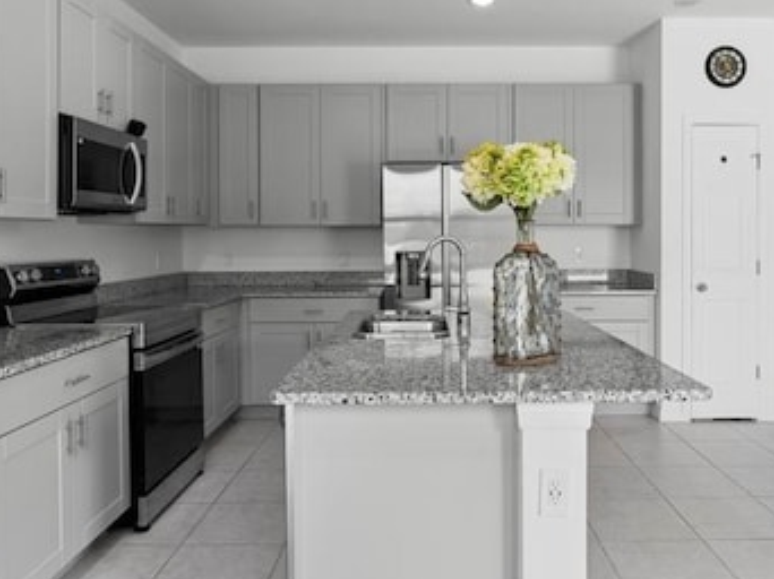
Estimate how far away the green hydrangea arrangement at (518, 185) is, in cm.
211.1
